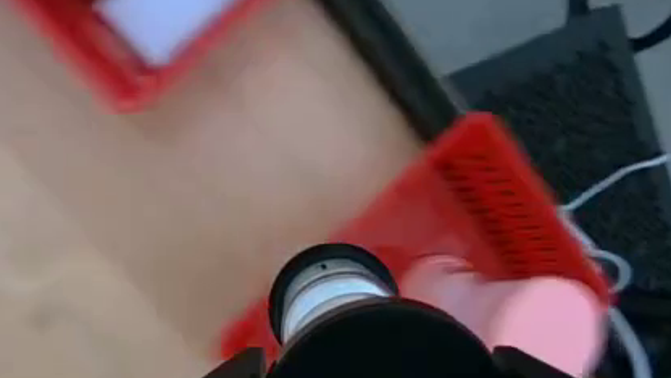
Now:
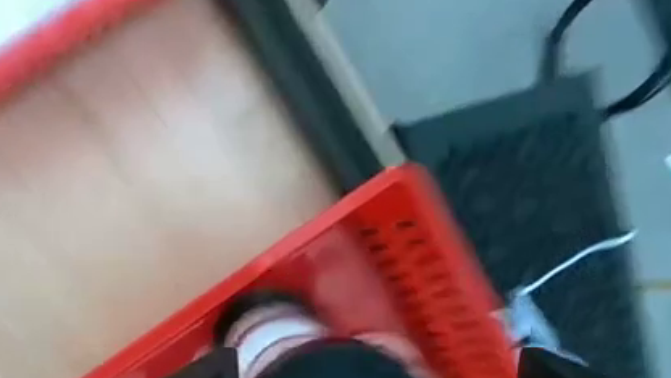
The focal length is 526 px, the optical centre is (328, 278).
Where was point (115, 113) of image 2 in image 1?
[246, 83]
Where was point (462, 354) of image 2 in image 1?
[523, 243]
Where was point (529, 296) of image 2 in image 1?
[574, 200]
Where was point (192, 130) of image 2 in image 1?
[302, 89]
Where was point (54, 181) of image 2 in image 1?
[207, 138]
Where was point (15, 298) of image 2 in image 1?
[187, 227]
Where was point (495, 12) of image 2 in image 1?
out of view
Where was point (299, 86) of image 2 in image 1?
[382, 46]
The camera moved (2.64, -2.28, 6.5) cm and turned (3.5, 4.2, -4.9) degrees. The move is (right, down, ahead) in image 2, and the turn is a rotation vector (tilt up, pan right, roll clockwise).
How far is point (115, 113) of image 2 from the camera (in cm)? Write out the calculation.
Match in image 1: (246, 83)
Lens distortion: small
With the camera's turn undone = (246, 83) rotated by (-3.5, -4.2, 4.9) degrees = (224, 109)
Parallax in x = 224 − 115 = 109 px
Pixels from centre = 224 − 328 = -104 px
Depth = (focal length × move right − pixels from centre × move ahead) / parallax = (526 × 2.64 − (-104) × 6.5) / 109 = (1388.64 − (-676)) / 109 = 2064.64 / 109 = 18.9 cm
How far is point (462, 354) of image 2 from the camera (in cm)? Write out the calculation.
Match in image 1: (523, 243)
Lens distortion: small
With the camera's turn undone = (523, 243) rotated by (-3.5, -4.2, 4.9) degrees = (481, 290)
Parallax in y = 290 − 354 = -64 px
Pixels from centre = 290 − 278 = 12 px
Depth = (focal length × move down − pixels from centre × move ahead) / parallax = (526 × (-2.28) − 12 × 6.5) / (-64) = (-1199.28 − 78) / (-64) = -1277.28 / (-64) = 20.0 cm
